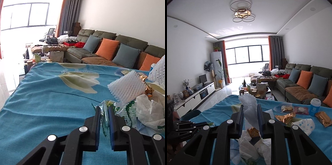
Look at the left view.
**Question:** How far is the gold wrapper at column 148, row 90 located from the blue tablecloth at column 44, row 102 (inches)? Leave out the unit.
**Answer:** 9.5

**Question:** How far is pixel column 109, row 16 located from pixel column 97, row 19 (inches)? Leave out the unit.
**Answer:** 18.5

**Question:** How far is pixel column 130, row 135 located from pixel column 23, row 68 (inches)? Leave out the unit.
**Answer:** 55.7

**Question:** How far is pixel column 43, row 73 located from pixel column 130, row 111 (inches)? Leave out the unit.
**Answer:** 11.9

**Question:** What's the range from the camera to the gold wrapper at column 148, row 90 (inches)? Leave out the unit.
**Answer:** 7.7

